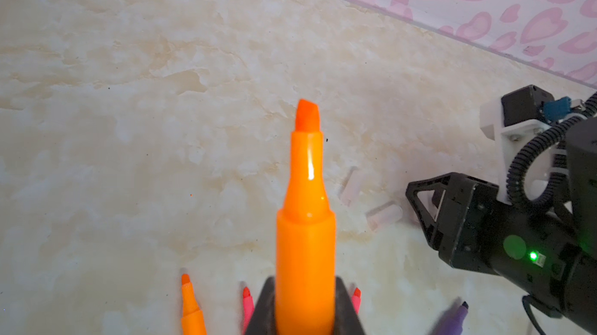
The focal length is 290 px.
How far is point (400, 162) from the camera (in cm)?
34.7
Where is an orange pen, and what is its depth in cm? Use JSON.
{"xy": [305, 232], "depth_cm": 6.6}
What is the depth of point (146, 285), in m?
0.215
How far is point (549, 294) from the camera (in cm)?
17.9
